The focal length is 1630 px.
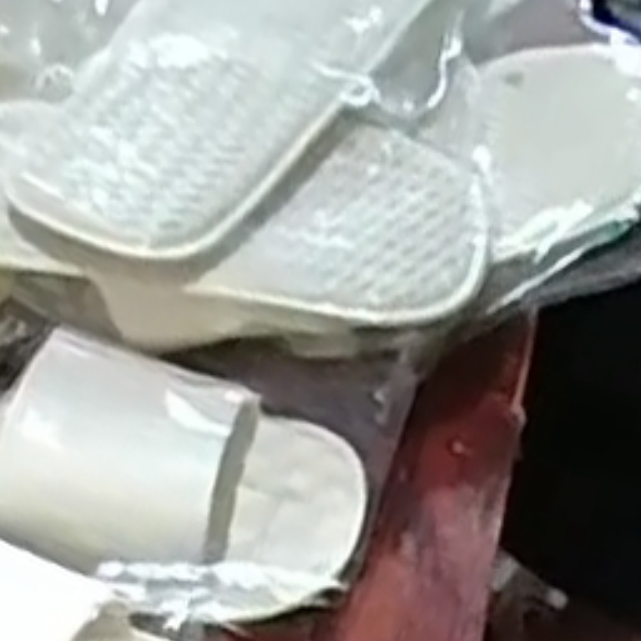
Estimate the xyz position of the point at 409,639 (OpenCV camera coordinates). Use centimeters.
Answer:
(2.6, 9.5, 48.9)

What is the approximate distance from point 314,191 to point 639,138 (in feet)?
0.434

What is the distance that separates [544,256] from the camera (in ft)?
1.863

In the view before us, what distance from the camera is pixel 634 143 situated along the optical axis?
59.8 centimetres

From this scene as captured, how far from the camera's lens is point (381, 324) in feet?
1.730

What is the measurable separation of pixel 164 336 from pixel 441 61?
0.151m

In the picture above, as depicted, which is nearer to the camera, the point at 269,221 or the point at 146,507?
the point at 146,507

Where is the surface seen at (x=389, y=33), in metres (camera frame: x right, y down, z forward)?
(0.025, -0.103, 0.586)

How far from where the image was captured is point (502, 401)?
22.68 inches

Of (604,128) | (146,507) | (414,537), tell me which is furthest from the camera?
(604,128)

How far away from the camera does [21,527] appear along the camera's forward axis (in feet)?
1.534

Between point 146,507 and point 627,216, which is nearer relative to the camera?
point 146,507

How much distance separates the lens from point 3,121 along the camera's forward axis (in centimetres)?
55.1

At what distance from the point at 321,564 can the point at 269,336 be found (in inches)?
3.25

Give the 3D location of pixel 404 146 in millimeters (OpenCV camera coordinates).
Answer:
(29, -62, 577)

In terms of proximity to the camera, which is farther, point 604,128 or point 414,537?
point 604,128

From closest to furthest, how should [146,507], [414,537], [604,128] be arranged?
1. [146,507]
2. [414,537]
3. [604,128]

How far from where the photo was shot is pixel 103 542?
1.531 ft

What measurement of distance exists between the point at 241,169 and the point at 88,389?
9.0cm

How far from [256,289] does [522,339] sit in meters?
0.130

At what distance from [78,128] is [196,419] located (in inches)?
4.41

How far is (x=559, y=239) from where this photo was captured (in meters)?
0.573

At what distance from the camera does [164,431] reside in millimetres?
493
